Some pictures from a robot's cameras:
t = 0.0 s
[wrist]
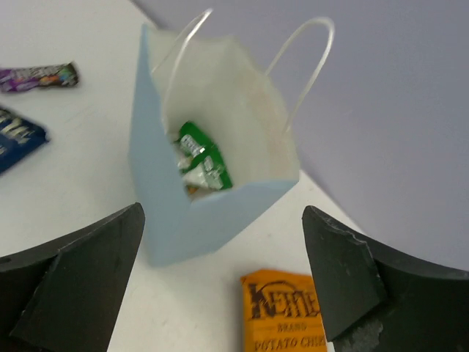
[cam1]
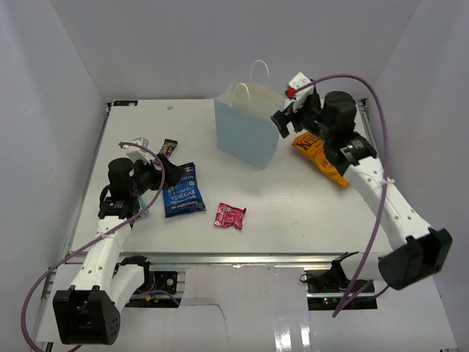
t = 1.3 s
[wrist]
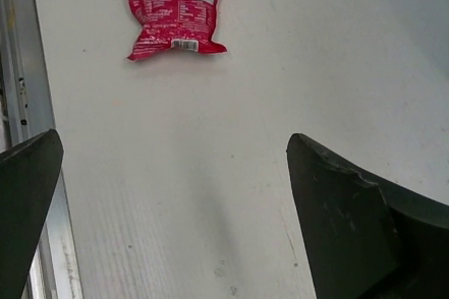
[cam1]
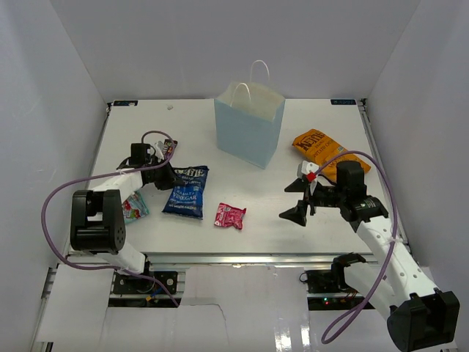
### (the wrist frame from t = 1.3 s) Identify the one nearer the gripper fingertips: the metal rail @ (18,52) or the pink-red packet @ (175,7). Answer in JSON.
{"estimate": "pink-red packet"}

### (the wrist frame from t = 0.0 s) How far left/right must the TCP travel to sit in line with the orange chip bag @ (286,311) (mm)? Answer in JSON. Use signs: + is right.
{"right_mm": 84}

